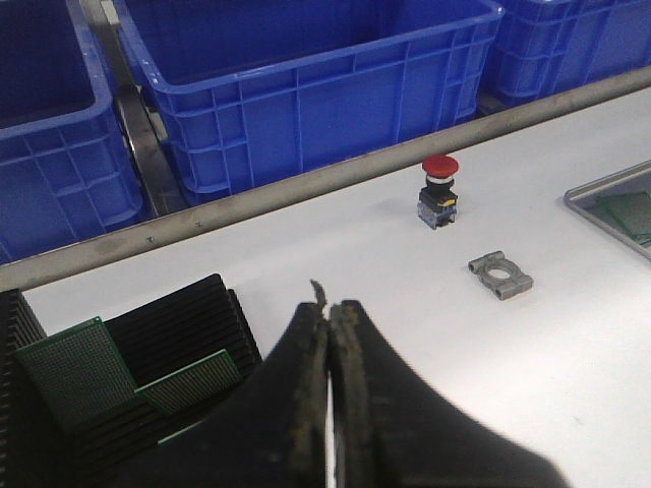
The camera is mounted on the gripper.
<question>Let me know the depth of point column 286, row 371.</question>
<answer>The distance between the lens and point column 286, row 371 is 8.7 cm.</answer>
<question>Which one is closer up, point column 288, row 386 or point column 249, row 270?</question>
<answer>Of point column 288, row 386 and point column 249, row 270, the camera is closer to point column 288, row 386.</answer>
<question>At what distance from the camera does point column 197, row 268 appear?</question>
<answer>The distance from the camera to point column 197, row 268 comes out to 55.0 cm.</answer>
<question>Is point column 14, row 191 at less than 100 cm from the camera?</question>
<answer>Yep</answer>
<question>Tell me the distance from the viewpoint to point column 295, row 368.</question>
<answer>The distance from the camera to point column 295, row 368 comes out to 8.8 cm.</answer>
